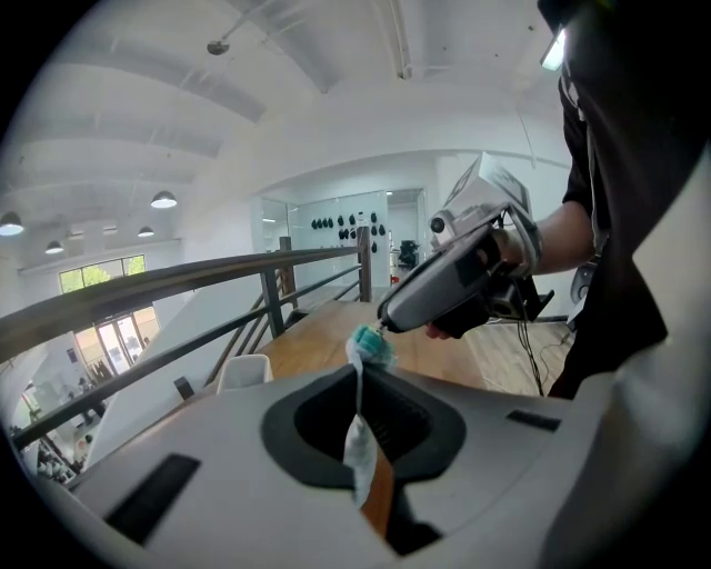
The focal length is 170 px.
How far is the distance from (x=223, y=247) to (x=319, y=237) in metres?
2.405

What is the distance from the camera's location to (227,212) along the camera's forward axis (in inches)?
114.80

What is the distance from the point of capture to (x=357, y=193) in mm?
3827

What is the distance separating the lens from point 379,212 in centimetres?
379.8

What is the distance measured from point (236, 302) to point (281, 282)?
94.5 cm

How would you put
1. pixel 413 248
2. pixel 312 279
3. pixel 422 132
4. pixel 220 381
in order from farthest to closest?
pixel 413 248, pixel 312 279, pixel 422 132, pixel 220 381

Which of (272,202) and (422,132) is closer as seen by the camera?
(422,132)

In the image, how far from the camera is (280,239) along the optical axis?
8.357ft

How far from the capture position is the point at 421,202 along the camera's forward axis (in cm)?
385.7

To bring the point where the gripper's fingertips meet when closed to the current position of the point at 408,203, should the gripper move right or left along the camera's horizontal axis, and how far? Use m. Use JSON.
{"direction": "right", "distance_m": 1.880}

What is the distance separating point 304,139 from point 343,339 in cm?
286.7

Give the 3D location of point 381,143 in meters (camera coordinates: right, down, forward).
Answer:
(0.327, -1.719, 1.724)

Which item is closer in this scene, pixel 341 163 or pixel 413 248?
pixel 341 163

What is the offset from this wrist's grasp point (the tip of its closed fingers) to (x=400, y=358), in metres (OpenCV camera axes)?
(0.108, 0.147, 0.289)

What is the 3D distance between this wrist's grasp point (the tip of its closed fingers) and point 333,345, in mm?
407

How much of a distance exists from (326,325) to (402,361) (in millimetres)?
328

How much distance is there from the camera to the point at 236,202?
277.1 centimetres

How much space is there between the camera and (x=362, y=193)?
12.462 feet

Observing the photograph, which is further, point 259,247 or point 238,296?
point 259,247

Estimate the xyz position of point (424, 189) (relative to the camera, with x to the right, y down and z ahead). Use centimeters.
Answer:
(154.7, -204.3, 327.9)

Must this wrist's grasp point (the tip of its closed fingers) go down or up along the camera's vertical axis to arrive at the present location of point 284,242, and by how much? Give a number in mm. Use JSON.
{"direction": "up", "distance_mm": 673}

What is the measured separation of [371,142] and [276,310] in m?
2.243

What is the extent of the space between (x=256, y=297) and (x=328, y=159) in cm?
220.5

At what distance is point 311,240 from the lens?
449.0 cm

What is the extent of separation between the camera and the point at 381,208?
3756mm

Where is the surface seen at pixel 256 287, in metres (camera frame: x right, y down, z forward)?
(-1.457, 0.093, 2.229)

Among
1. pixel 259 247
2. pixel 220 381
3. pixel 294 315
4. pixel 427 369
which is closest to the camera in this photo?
pixel 220 381
